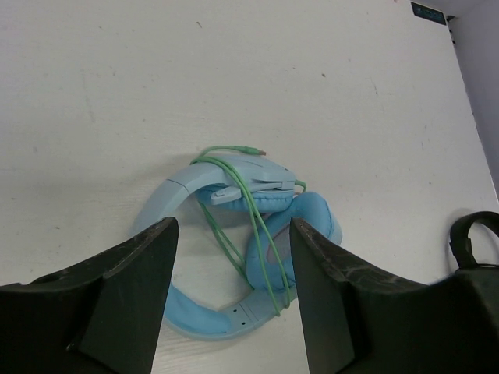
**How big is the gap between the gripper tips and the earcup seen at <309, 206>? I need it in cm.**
18.2 centimetres

